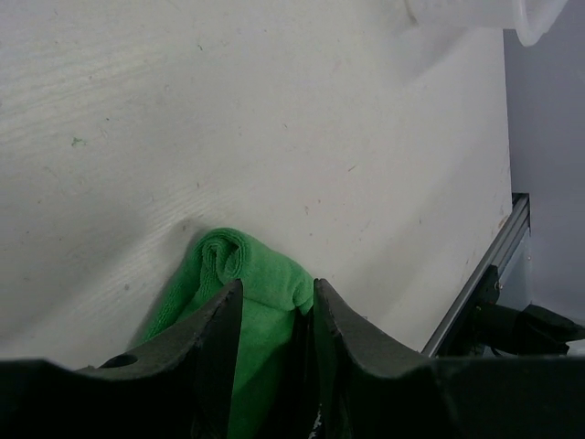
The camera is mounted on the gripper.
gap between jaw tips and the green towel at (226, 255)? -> 67 mm
